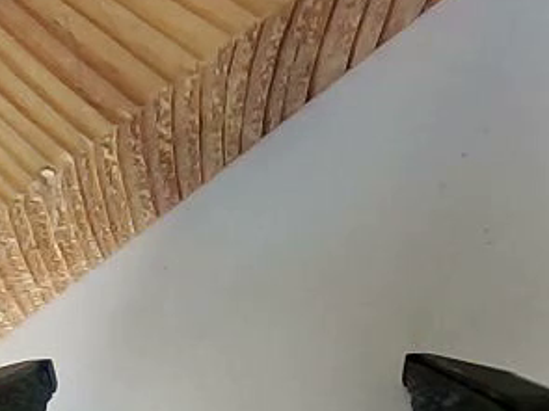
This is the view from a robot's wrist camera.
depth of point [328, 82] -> The range from the camera to point [328, 82] is 150 mm.
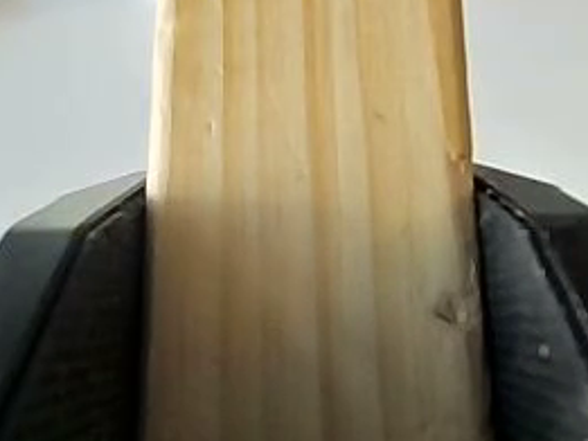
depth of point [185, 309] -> The range from the camera to point [185, 309] is 83 mm.
